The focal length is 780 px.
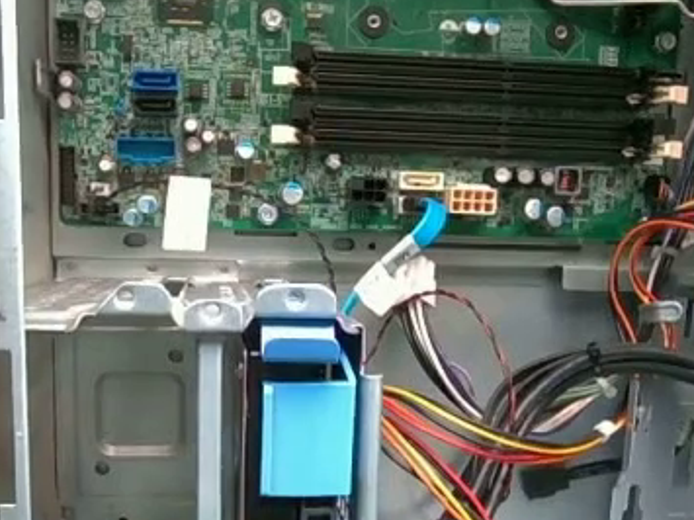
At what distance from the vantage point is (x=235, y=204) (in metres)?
0.299

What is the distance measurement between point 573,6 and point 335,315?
0.209m

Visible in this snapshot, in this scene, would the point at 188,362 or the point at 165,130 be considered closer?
the point at 165,130

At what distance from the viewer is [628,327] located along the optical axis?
0.318 metres

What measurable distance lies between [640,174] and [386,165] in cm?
10.6

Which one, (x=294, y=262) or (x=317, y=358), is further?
(x=294, y=262)

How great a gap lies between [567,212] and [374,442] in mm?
178

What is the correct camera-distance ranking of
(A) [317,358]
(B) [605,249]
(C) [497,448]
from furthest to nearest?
1. (B) [605,249]
2. (C) [497,448]
3. (A) [317,358]

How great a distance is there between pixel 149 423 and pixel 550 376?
0.161 metres

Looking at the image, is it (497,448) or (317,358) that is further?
(497,448)

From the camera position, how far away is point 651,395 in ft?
0.949

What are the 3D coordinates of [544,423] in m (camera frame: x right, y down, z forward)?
(0.081, 0.067, 0.318)

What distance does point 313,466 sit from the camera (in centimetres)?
16.9

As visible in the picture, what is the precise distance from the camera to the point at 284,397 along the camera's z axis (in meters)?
0.167

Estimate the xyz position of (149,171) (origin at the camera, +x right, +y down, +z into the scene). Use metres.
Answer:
(-0.075, -0.033, 0.292)

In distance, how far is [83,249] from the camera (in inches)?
11.72

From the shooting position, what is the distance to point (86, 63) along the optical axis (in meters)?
0.288

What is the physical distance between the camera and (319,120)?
0.299 meters

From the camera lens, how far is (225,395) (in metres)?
0.171

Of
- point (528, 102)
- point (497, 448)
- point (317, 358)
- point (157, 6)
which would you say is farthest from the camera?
point (528, 102)

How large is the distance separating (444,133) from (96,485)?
20.1cm

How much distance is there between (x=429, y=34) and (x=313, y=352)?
186 mm

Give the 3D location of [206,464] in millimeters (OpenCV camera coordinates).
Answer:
(-31, 46, 167)
